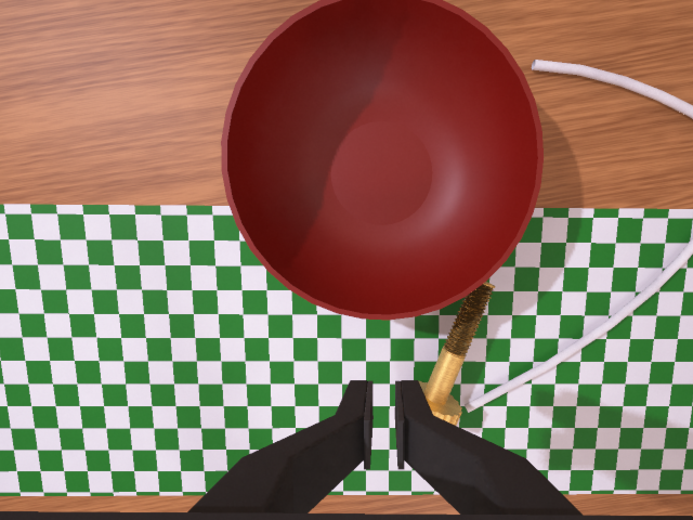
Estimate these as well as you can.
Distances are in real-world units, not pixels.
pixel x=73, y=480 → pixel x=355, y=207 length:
28.9 cm
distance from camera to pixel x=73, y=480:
28.7 cm
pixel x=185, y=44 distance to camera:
23.6 cm
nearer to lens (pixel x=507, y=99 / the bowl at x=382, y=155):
pixel x=507, y=99
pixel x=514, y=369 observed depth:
24.5 cm
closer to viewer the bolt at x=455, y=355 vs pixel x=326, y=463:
pixel x=326, y=463
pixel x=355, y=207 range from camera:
23.5 cm
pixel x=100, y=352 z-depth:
27.0 cm
